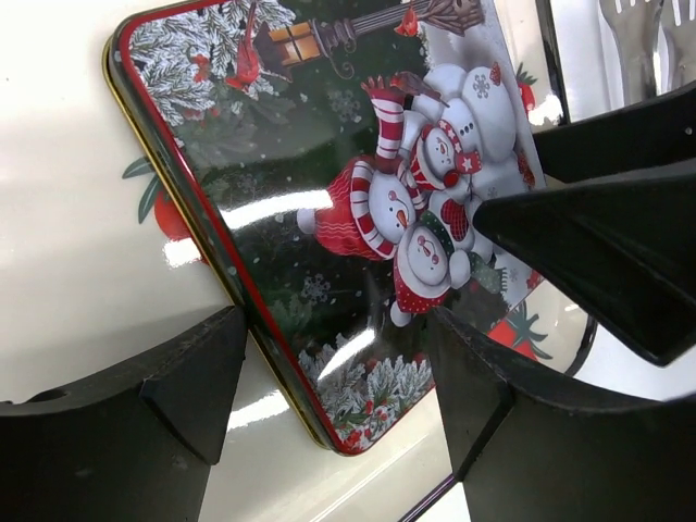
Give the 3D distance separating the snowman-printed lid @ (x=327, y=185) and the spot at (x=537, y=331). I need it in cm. Approximately 16.5 cm
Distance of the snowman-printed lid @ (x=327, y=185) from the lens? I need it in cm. Approximately 14.4 cm
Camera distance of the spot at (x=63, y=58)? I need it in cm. Approximately 11.8 cm
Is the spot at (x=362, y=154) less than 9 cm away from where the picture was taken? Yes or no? No
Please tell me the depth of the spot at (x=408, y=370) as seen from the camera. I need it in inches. Approximately 6.6 in
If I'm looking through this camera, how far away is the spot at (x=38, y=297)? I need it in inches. Approximately 4.7 in
